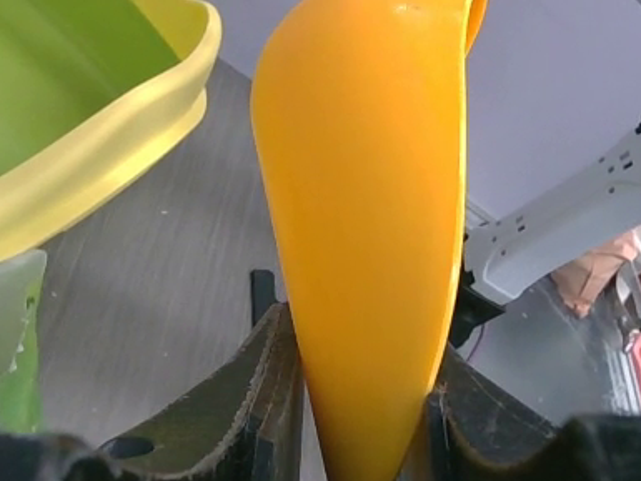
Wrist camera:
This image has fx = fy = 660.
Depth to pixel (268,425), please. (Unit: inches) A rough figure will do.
Pixel (268,425) sits about 3 inches away.
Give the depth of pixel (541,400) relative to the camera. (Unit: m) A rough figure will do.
0.85 metres or so.
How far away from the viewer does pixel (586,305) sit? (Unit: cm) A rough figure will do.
Looks like 105 centimetres.
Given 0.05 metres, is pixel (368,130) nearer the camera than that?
No
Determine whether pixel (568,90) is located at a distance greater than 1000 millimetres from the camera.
No
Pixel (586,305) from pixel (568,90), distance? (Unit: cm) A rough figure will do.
About 40 centimetres apart.
